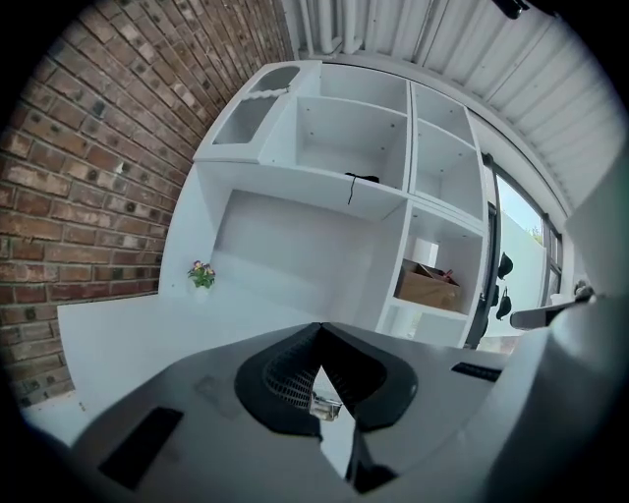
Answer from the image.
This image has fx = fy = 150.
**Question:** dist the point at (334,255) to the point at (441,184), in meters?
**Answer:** They're about 0.610 meters apart.

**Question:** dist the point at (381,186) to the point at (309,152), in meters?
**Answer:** They're about 0.457 meters apart.

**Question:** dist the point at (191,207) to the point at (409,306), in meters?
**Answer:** They're about 0.749 meters apart.

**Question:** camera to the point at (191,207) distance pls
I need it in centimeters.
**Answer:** 43.8 centimeters.

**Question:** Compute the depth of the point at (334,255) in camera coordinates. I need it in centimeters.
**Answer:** That's 63.9 centimeters.

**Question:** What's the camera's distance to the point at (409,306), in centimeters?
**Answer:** About 30.4 centimeters.

